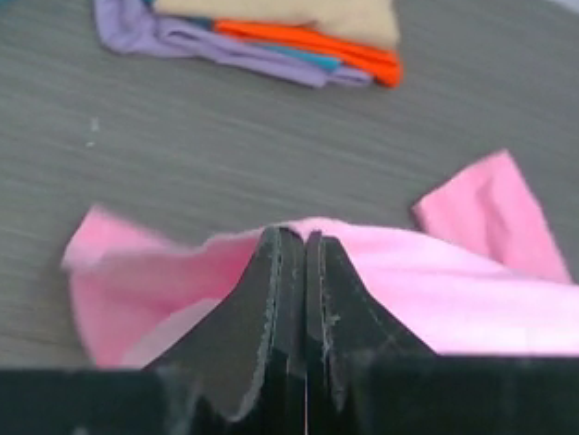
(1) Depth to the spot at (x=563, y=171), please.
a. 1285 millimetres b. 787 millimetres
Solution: b
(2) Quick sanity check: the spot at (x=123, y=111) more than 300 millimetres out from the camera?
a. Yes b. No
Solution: a
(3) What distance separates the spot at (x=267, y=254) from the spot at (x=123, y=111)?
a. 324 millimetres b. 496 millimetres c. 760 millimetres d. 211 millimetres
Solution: b
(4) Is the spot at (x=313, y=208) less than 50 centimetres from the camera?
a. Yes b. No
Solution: b
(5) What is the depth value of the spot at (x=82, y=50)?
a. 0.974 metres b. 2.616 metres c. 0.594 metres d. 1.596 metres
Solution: c
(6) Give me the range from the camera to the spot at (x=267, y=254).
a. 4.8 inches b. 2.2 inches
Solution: a
